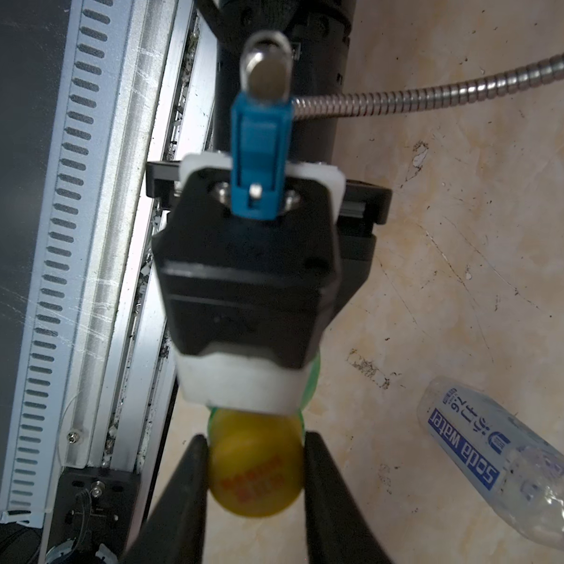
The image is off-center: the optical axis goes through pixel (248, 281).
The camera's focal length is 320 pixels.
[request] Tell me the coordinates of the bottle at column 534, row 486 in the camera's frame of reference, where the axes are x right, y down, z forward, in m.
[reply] (0.190, 0.134, 0.216)
